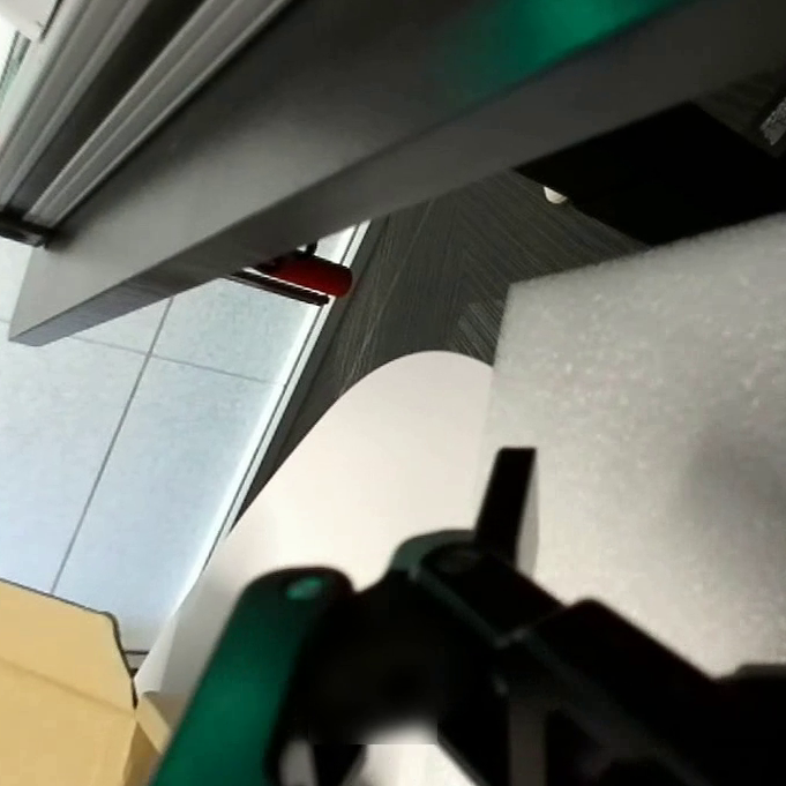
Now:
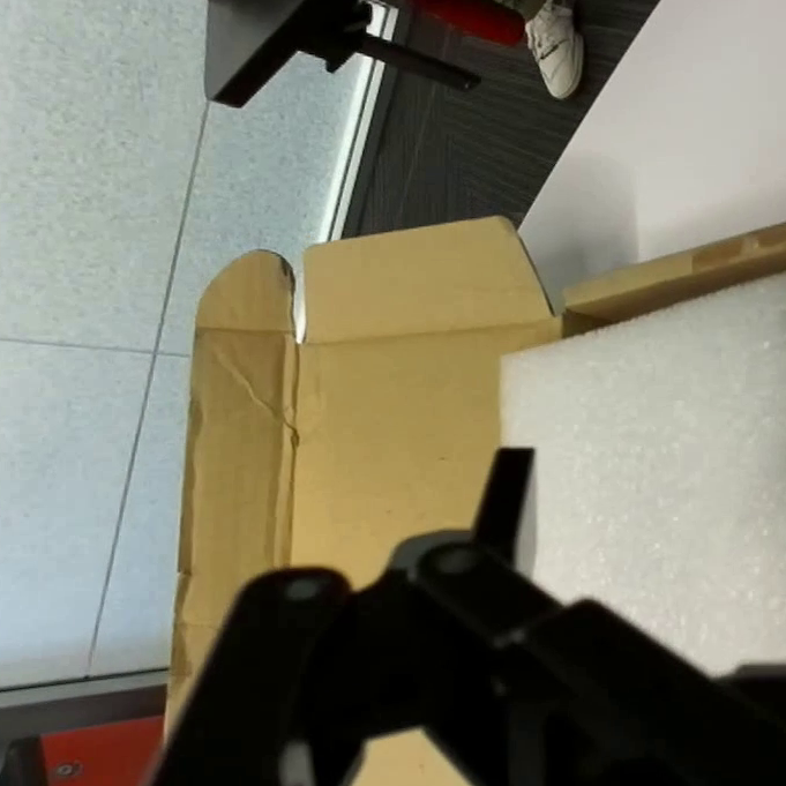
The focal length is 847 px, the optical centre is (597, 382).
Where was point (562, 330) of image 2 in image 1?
[136, 731]
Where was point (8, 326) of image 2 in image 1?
[13, 309]
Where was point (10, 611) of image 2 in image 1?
out of view
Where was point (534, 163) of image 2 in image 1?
[523, 254]
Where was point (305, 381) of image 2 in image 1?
out of view
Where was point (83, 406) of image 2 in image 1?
[72, 393]
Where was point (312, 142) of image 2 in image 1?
hidden
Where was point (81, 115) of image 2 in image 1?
hidden
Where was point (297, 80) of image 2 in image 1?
hidden
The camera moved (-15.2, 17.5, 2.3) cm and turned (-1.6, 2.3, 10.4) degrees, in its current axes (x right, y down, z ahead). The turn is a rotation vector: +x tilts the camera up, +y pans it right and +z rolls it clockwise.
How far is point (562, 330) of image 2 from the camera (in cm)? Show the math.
Same point in image 1: (136, 731)
Lens distortion: small
Corrected for the turn = (136, 731) rotated by (1.6, -2.3, -10.4) degrees = (167, 792)
Disparity in y = 792 - 330 = 462 px
Pixels from centre = 792 - 382 = 410 px
Depth = (focal length * move down - pixels from centre * move ahead) / disparity = (847 * 17.5 - 410 * 2.3) / 462 = (14822.5 - 943) / 462 = 13879.5 / 462 = 30.0 cm
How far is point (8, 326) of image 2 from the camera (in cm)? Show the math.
Same point in image 1: (13, 309)
Lens distortion: small
Corrected for the turn = (13, 309) rotated by (1.6, -2.3, -10.4) degrees = (-45, 396)
Disparity in y = 396 - 326 = 70 px
Pixels from centre = 396 - 382 = 14 px
Depth = (focal length * move down - pixels from centre * move ahead) / disparity = (847 * 17.5 - 14 * 2.3) / 70 = (14822.5 - 32.2) / 70 = 14790.3 / 70 = 211.3 cm
